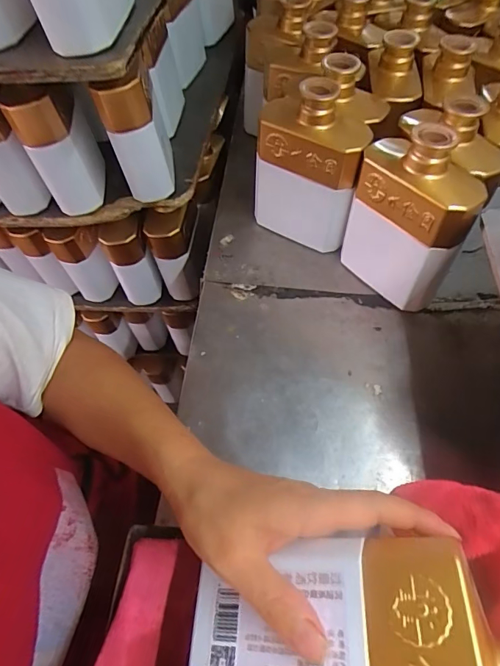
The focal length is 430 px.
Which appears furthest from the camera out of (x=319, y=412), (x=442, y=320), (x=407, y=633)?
(x=442, y=320)

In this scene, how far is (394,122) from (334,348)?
22.6cm

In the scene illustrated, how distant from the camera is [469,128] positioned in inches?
14.56

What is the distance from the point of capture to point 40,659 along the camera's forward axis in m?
0.272

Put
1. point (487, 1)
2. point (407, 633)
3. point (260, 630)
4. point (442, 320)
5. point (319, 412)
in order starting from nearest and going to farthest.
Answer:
point (407, 633)
point (260, 630)
point (319, 412)
point (442, 320)
point (487, 1)

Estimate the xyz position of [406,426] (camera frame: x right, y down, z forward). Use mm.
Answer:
(139, 83, 376)

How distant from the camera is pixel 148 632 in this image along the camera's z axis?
9.85 inches

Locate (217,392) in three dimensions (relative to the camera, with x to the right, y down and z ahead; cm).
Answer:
(-3.0, 5.6, 39.4)

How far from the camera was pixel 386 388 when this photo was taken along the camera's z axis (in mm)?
395

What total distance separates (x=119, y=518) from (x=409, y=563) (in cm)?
26.7

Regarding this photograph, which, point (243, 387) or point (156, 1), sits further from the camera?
point (156, 1)

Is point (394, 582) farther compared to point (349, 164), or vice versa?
point (349, 164)

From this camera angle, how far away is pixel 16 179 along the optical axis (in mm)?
513

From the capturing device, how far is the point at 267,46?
543 millimetres

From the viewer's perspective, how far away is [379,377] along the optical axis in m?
0.402

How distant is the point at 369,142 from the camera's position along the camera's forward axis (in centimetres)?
39.4

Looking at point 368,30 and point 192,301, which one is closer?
point 368,30

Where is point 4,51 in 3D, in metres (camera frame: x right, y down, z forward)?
(-0.224, -0.256, 0.388)

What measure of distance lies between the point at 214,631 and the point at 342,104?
44.9 cm

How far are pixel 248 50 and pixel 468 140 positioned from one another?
0.333m

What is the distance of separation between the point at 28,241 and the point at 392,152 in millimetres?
504

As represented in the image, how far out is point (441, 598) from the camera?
181mm

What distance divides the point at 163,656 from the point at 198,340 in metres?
0.255
